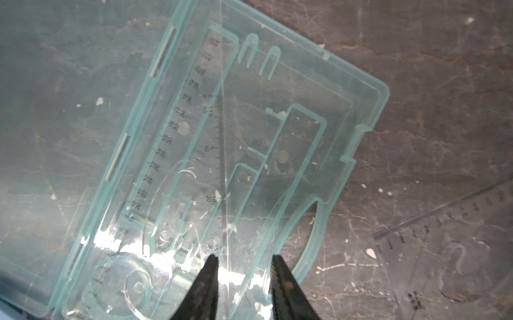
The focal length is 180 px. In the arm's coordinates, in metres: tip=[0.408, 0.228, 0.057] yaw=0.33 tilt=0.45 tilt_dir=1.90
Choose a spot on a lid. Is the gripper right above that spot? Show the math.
Lid: pixel (253, 112)
Going straight down, the gripper lands at: (248, 229)
Error right in the image ≈ 0.004 m
Error up in the image ≈ 0.083 m
Image right, in the arm's axes = (cos(yaw), sin(yaw)) = (cos(0.33), sin(0.33)) = (0.946, 0.324)
Image up, in the arm's axes = (-sin(yaw), cos(yaw)) = (-0.324, 0.946)
Move = error right × image right + error up × image up = 0.004 × (0.946, 0.324) + 0.083 × (-0.324, 0.946) = (-0.023, 0.080) m
Target = tip + move = (0.408, 0.228) + (-0.023, 0.080) = (0.385, 0.308) m
Distance to move = √((-0.023)² + 0.080²) = 0.083 m
Lined up (within 0.02 m)? 0.083 ≥ 0.02, so no
